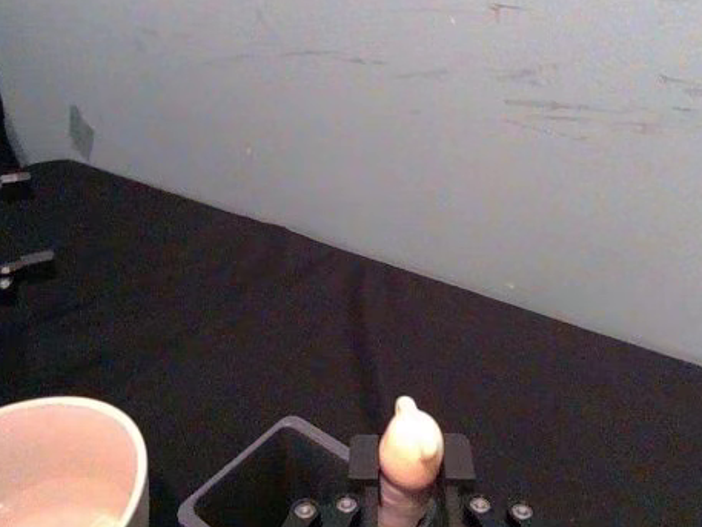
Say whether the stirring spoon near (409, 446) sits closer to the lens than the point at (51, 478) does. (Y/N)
Y
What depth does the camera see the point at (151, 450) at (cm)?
approx. 37.6cm
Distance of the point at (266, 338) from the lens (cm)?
approx. 46.0cm
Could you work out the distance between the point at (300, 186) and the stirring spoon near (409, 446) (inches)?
approx. 17.9in
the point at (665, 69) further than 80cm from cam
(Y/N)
N
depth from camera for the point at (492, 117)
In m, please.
approx. 0.416m
